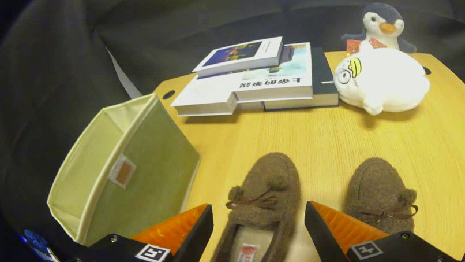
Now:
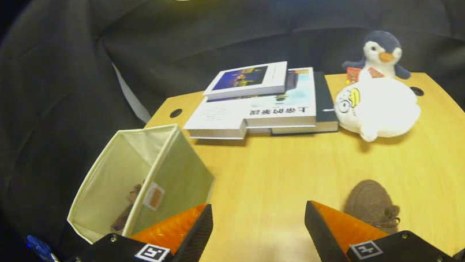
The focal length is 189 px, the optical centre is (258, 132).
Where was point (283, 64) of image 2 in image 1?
[278, 39]
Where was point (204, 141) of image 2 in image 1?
[192, 119]
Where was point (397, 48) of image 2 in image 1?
[399, 19]
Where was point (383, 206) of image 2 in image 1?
[395, 191]
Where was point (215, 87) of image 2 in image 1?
[206, 63]
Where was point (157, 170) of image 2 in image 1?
[127, 141]
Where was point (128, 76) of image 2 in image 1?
[124, 62]
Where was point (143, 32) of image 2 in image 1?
[137, 17]
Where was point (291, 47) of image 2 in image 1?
[287, 25]
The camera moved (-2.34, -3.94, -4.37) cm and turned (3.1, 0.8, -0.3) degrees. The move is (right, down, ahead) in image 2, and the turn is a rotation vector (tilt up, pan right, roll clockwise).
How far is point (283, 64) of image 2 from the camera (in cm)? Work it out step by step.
Match in image 1: (278, 39)
Lens distortion: too large to triangulate
Estimated depth ≈ 55.0 cm
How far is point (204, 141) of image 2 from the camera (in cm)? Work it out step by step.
Match in image 1: (192, 119)
Lens distortion: small
Corrected for the turn = (192, 119) rotated by (-3.1, -0.8, 0.3) degrees = (189, 129)
Parallax in x = 189 - 204 = -15 px
Pixels from centre = 189 - 258 = -69 px
Depth = (focal length · move right - pixels from centre · move ahead) / parallax = (189 · (-2.34) - (-69) · (-4.37)) / (-15) = (-442.26 - 301.53) / (-15) = -743.79 / (-15) = 49.6 cm
